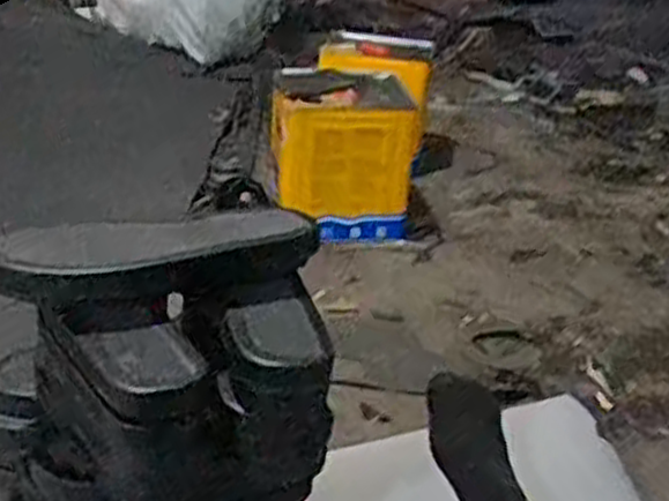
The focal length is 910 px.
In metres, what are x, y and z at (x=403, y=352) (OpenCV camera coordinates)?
(0.092, 0.135, 1.203)

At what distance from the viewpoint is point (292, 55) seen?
2.382m

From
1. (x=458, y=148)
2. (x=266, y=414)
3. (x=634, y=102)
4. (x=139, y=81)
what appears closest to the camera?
(x=266, y=414)

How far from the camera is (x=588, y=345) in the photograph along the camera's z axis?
1.427 metres

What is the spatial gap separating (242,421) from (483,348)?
2.343 feet

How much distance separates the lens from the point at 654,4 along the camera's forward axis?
254.0 cm

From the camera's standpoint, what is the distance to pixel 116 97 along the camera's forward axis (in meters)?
2.514

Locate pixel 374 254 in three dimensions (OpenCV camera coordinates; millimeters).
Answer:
(67, 7, 1509)

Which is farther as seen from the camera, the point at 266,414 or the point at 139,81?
the point at 139,81

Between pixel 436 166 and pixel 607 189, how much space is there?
37.4cm

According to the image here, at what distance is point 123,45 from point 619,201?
4.609 ft

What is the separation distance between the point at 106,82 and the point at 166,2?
12.57 inches

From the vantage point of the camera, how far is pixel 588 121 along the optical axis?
224.5 cm

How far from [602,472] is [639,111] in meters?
1.438

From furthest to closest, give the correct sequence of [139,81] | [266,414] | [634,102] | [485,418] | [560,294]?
1. [139,81]
2. [634,102]
3. [560,294]
4. [485,418]
5. [266,414]

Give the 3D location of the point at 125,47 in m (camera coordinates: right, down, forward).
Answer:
(-0.571, -0.554, 2.461)

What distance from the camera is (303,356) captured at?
634mm

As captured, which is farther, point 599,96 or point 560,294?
point 599,96

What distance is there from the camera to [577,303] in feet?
4.733

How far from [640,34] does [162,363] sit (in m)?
2.310

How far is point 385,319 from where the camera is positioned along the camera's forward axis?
1.281 metres

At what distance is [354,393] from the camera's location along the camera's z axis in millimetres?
1146

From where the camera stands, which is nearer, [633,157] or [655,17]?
[633,157]
